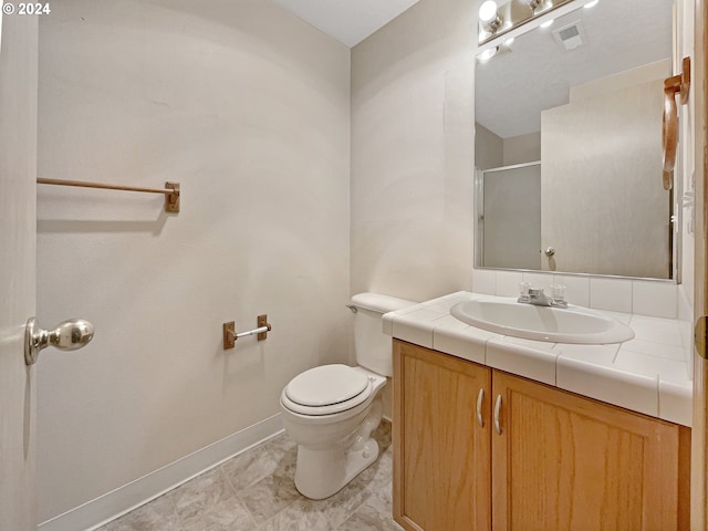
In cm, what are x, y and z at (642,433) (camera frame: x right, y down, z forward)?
(58, 34, 60)

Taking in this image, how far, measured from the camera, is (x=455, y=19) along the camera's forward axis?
1.50 meters

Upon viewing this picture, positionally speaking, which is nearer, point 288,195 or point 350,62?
point 288,195

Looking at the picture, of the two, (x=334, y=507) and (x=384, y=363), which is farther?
(x=384, y=363)

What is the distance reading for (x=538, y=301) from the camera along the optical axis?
1.13 meters

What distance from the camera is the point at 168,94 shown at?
130cm

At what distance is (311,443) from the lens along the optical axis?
1.23m

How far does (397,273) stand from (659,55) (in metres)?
1.32

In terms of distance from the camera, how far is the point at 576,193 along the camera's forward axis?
46.6 inches

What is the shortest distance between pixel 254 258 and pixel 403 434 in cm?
109

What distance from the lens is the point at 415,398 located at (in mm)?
1027

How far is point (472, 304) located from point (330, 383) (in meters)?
0.72

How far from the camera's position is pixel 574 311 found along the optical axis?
106 cm

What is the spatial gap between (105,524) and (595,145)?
2385mm

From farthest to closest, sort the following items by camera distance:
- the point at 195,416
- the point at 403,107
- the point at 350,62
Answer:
the point at 350,62, the point at 403,107, the point at 195,416

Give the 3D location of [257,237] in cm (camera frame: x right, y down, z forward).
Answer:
(-52, -15, 161)

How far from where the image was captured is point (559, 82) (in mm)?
1215

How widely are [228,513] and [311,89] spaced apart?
7.11 feet

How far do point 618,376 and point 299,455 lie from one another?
1.24 metres

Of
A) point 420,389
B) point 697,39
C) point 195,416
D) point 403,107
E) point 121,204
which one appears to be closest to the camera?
point 697,39

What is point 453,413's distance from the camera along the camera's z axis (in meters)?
0.92

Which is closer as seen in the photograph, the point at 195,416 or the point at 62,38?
the point at 62,38

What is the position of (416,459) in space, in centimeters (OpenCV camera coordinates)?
(22, 67, 104)
